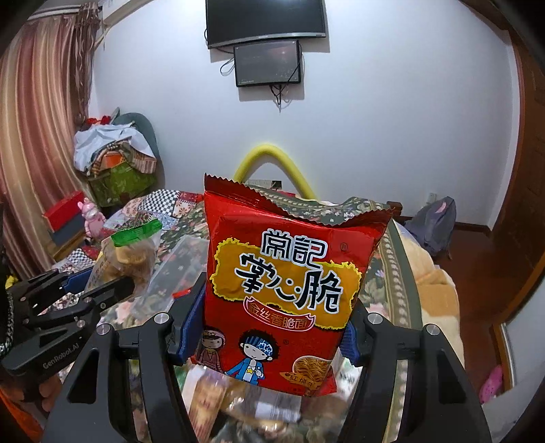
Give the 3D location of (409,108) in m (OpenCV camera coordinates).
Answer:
(0.886, -0.730, 0.925)

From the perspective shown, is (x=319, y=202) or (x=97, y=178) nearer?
(x=319, y=202)

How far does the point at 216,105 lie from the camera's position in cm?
120.3

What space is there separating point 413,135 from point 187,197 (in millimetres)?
1381

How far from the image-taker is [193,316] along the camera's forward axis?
0.08m

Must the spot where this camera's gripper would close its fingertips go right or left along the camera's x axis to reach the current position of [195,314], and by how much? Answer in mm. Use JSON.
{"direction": "left", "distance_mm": 30}

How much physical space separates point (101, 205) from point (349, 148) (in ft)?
6.12

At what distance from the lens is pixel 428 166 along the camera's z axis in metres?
1.09

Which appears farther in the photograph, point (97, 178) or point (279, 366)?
point (97, 178)

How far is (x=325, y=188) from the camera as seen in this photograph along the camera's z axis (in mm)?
1389

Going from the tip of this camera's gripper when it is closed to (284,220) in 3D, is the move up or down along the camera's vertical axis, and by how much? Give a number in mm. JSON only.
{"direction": "up", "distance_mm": 38}

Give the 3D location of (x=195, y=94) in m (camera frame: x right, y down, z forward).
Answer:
(-0.480, -0.894, 1.176)

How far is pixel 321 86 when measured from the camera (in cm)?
101.3

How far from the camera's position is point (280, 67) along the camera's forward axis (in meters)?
0.94

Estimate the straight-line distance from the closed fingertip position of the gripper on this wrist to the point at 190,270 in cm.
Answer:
23.7

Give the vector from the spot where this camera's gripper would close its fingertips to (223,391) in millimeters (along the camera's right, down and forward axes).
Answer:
(-38, 106, 9)

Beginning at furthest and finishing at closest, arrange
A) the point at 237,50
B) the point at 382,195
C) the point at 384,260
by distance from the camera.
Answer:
the point at 382,195 > the point at 237,50 > the point at 384,260

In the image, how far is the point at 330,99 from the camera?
1.05 metres

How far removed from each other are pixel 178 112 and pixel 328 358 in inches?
63.68

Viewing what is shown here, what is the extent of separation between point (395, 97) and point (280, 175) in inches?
37.24

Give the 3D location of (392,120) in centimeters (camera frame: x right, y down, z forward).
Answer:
(77.7, -65.4, 100.9)

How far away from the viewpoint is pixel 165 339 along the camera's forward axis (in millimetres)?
64

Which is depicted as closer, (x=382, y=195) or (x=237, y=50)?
(x=237, y=50)

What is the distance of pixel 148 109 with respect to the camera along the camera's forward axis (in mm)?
1275

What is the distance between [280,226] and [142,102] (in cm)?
181.5

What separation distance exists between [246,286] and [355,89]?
132.8 centimetres

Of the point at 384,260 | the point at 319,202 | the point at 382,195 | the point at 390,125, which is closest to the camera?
the point at 384,260
